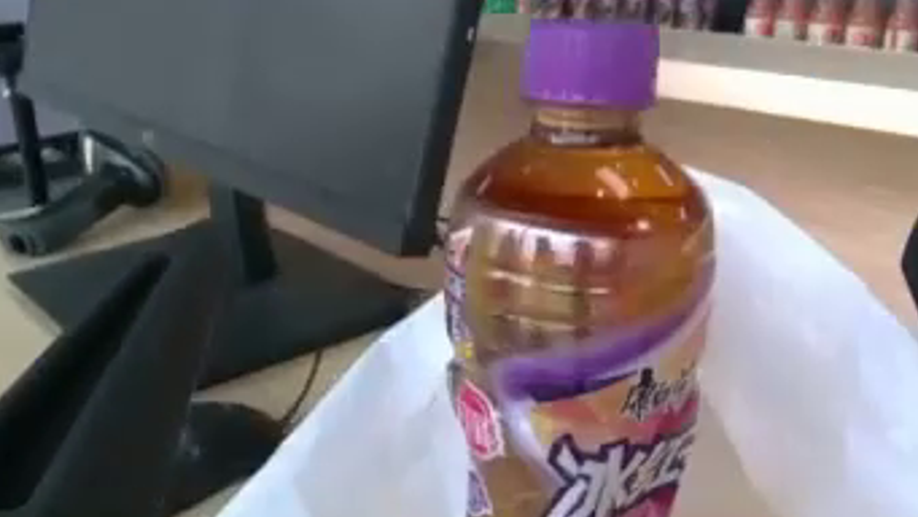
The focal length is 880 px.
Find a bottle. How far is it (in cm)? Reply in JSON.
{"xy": [574, 418], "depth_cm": 19.4}
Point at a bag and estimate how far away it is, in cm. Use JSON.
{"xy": [833, 472], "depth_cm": 27.0}
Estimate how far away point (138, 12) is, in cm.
55.4
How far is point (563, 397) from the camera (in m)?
0.193
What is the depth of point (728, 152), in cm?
51.3
